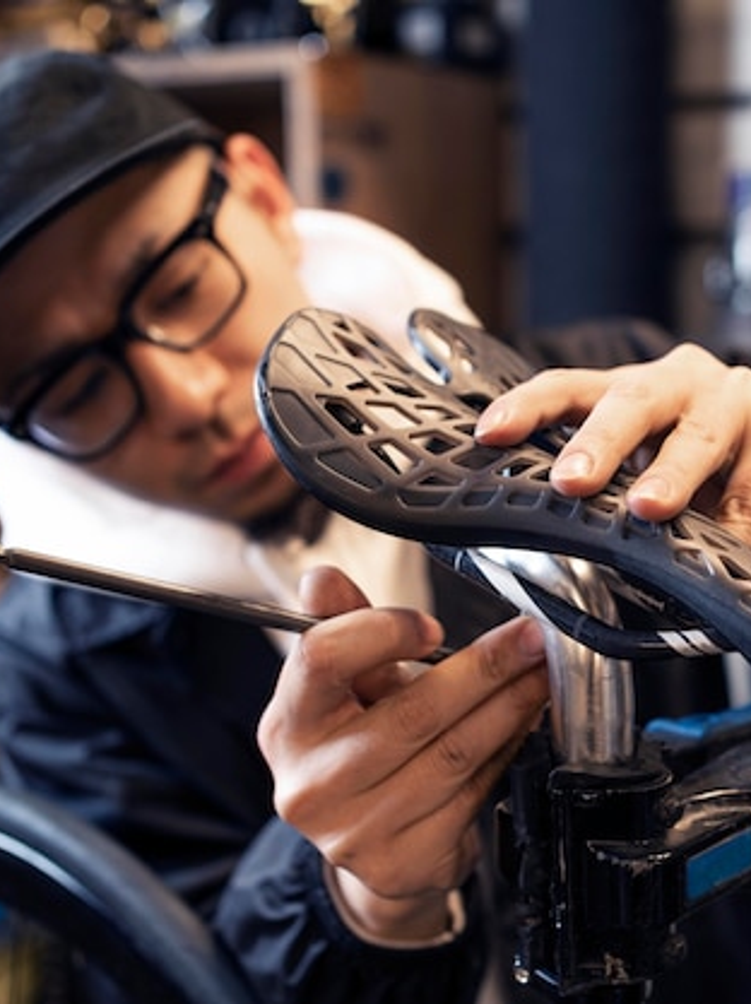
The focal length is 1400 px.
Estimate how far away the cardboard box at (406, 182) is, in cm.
169.7
